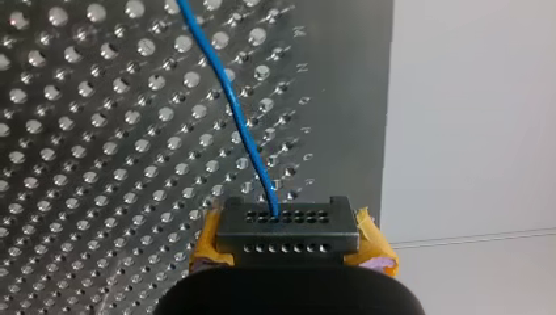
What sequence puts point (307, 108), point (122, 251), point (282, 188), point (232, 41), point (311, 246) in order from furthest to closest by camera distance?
1. point (122, 251)
2. point (282, 188)
3. point (307, 108)
4. point (232, 41)
5. point (311, 246)

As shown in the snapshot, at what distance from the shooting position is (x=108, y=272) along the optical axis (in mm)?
310

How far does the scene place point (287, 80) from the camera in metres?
0.226

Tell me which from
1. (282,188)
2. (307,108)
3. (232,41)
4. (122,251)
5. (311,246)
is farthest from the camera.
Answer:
(122,251)

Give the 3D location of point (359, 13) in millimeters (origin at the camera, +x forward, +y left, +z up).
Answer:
(207, -42, 81)

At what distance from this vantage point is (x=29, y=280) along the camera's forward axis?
314 mm

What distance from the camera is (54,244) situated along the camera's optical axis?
0.961 ft

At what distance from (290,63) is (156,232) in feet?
0.519

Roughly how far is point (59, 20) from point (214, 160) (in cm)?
11.3

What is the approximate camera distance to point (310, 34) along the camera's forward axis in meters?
0.212

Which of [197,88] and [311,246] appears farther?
[197,88]

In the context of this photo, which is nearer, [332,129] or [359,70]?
[359,70]

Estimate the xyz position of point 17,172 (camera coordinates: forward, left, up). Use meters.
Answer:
(0.256, 0.169, -0.003)

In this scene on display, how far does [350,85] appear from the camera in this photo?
0.229 metres

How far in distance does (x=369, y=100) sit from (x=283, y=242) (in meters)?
0.148

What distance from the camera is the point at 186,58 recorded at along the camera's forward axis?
0.217 meters

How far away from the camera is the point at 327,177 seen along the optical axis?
0.265 m

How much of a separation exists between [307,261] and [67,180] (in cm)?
21.0

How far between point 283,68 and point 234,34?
33 mm

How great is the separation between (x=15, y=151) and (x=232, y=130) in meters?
0.137

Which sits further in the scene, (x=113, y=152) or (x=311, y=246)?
(x=113, y=152)

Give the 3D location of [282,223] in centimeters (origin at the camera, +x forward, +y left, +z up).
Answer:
(11.5, -0.1, -1.6)

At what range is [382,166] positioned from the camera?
261 millimetres
